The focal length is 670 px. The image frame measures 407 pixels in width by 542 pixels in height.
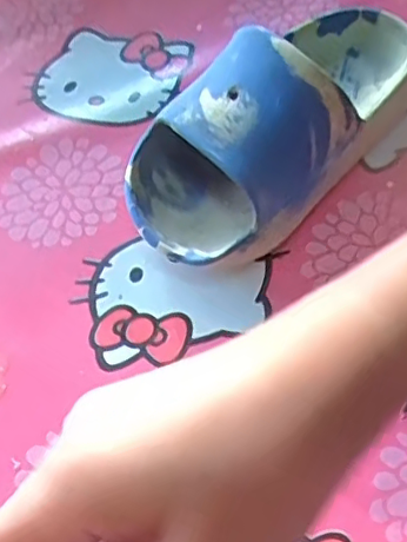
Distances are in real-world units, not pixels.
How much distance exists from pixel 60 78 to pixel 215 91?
12.6 cm

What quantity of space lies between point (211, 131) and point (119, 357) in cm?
10.7

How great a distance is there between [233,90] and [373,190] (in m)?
0.084

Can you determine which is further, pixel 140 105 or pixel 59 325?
pixel 140 105

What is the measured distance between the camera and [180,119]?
1.020ft

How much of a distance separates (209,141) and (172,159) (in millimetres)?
40

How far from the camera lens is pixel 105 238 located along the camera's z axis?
0.332 meters

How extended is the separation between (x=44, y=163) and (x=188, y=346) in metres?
0.134

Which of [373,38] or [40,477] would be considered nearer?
[40,477]

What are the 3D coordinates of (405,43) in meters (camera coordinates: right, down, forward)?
(0.104, -0.117, 0.350)

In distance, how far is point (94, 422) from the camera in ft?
0.559

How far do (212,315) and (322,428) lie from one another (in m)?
0.152

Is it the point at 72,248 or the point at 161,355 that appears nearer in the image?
the point at 161,355

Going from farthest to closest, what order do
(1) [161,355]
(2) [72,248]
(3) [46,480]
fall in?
(2) [72,248] → (1) [161,355] → (3) [46,480]

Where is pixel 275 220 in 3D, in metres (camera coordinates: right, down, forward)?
(0.032, -0.022, 0.298)

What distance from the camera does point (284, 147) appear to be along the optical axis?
0.295m

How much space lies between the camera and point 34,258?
1.088 ft

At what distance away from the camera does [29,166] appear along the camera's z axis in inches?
14.30

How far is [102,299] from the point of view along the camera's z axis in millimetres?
314

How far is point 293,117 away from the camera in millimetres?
292

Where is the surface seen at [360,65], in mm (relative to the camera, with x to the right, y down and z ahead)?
(82, -106, 355)

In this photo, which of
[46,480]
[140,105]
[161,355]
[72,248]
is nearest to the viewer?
[46,480]

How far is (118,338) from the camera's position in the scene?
30.2 cm
